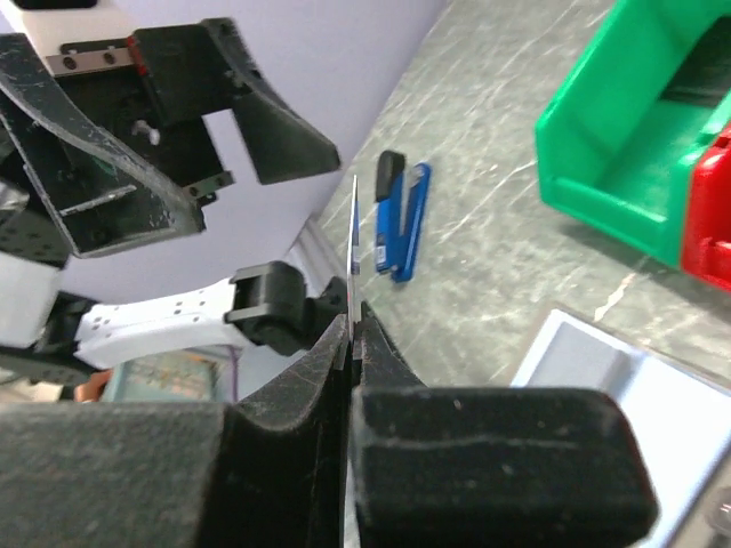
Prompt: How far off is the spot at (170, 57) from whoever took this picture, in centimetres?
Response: Around 24 centimetres

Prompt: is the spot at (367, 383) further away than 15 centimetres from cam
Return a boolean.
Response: False

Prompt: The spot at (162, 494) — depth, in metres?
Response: Around 0.03 metres

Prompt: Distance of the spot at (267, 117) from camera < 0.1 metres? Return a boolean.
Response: False

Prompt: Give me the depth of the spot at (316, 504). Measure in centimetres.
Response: Around 6 centimetres

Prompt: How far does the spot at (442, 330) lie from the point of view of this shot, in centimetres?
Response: Around 44 centimetres

